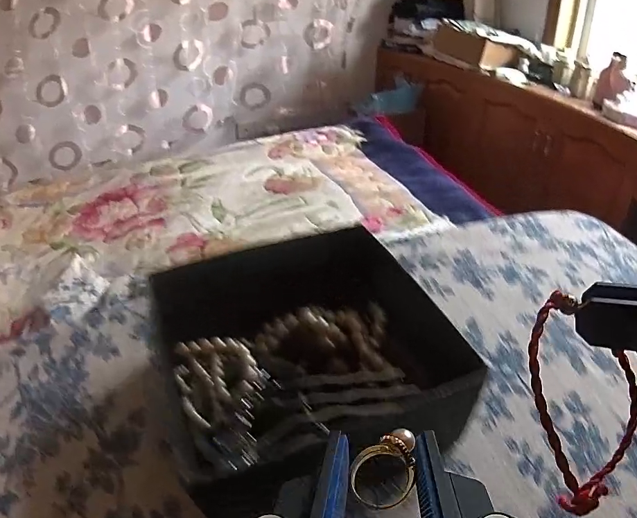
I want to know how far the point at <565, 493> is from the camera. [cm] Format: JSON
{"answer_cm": 16.0}
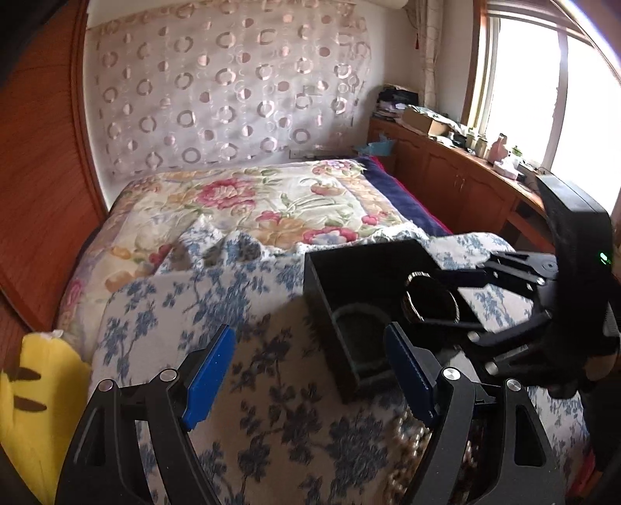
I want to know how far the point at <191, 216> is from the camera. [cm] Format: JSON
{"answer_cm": 84.1}
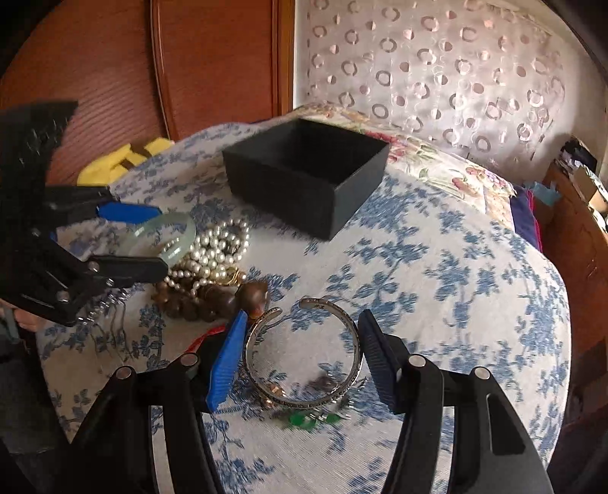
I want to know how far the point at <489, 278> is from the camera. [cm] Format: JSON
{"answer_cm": 17.7}
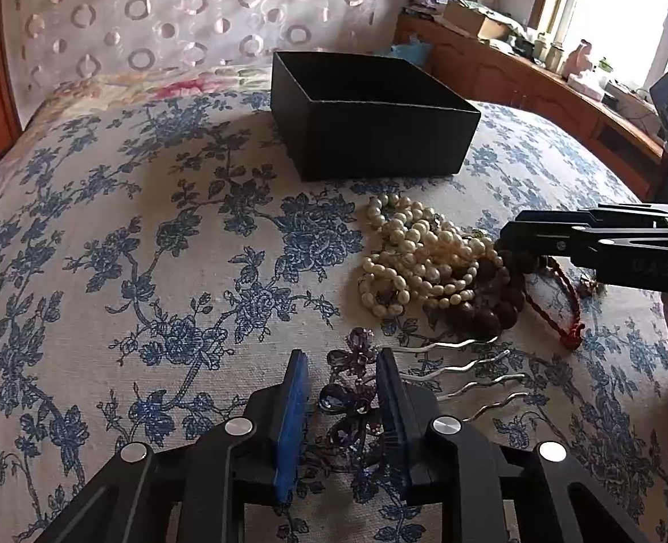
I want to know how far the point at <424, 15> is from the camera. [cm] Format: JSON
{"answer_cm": 170.0}
